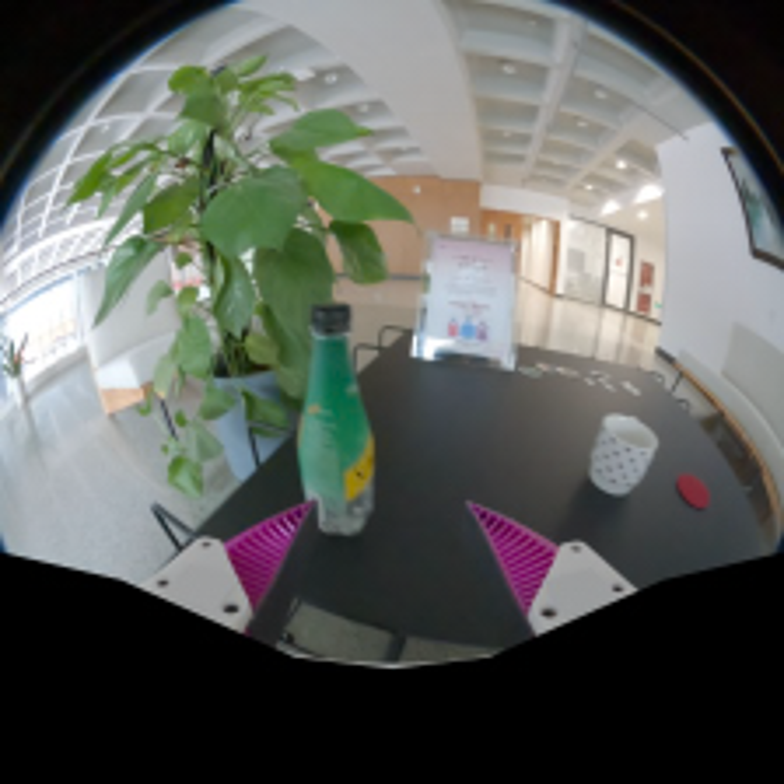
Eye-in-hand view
> Assuming the axes x right, y down, z forward, what is the location of the green bottle in cm relative to the camera?
(-4.0, 2.8, 22.3)
> Hey, could you tell me where the large leafy potted plant sits relative to the gripper camera? Give me x, y, z in cm, with the axes defined as x right, y down, z forward.
(-22.6, -20.5, 35.5)
> Estimate the camera-relative 3D coordinates of the white patterned cup. Units: cm. Axes: x right, y down, z forward.
(27.7, 7.5, 28.7)
